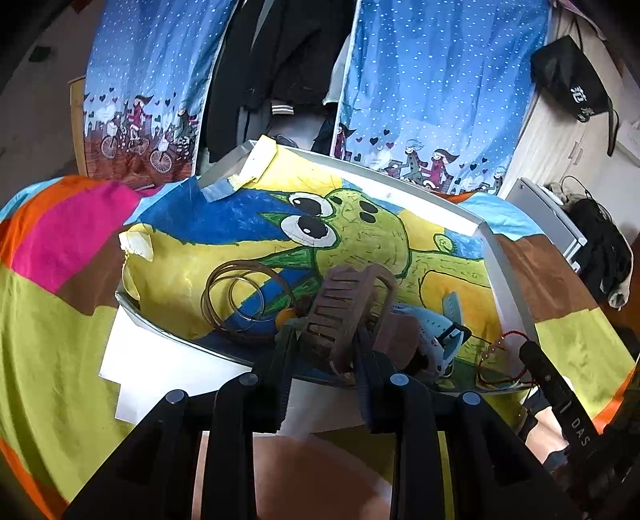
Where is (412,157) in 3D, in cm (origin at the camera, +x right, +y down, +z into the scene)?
(29.6, -36.5, 69.9)

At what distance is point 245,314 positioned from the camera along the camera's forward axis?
0.159 meters

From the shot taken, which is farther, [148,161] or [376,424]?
[148,161]

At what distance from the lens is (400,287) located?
212 mm

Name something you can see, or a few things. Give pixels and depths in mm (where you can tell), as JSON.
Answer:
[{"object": "white box", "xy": [504, 272], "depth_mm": 244}, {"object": "light-blue watch", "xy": [435, 336]}, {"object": "bracelet", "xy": [499, 352]}]

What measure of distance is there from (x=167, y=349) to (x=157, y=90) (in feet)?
2.777

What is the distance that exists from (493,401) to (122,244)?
311 millimetres

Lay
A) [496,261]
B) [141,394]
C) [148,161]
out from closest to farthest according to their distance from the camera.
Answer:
[141,394]
[496,261]
[148,161]

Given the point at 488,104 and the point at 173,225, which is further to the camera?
the point at 488,104

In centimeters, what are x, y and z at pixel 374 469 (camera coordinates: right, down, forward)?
(3.4, 12.7, 11.4)

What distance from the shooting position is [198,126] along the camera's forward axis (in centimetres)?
62.9

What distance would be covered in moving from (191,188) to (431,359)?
0.717 feet

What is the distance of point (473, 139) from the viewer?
0.587 metres

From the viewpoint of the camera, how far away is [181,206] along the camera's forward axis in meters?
0.170

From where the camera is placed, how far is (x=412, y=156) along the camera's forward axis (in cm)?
69.8

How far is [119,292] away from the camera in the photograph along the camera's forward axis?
107 millimetres

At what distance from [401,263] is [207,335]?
185 millimetres

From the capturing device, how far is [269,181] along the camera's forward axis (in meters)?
0.267
